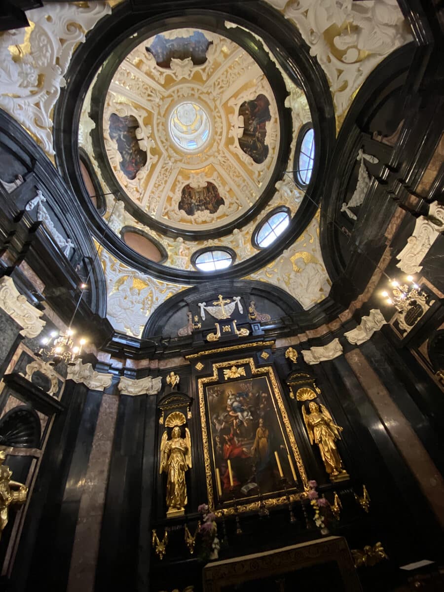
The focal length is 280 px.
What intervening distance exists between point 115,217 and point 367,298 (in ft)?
33.6

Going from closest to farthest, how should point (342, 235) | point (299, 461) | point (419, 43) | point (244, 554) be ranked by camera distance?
point (419, 43), point (244, 554), point (299, 461), point (342, 235)

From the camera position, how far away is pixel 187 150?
14.6 meters

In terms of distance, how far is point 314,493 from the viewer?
6.97 meters

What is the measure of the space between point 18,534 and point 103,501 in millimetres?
1939

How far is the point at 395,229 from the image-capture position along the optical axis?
23.3 ft

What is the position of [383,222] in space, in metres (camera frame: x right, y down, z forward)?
(4.25, -1.95, 7.36)

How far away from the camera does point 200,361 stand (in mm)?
10430

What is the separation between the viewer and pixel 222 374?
10062mm

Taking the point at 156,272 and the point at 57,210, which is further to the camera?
the point at 156,272

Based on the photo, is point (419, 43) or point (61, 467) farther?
point (61, 467)

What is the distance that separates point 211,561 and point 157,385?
4969 mm

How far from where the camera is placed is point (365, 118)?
24.6 feet

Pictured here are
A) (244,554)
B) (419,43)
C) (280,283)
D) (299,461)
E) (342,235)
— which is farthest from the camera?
(280,283)

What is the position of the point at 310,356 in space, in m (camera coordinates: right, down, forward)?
(3.15, 2.16, 9.98)

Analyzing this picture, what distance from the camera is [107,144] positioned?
11719mm

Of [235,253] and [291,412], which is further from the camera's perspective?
[235,253]

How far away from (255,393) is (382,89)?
926 centimetres

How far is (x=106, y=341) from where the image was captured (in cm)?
970

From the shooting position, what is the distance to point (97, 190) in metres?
11.2

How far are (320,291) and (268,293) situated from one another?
2362mm

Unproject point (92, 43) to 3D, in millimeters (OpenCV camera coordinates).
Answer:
(-3822, -7448, 8234)

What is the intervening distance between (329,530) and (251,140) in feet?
48.4
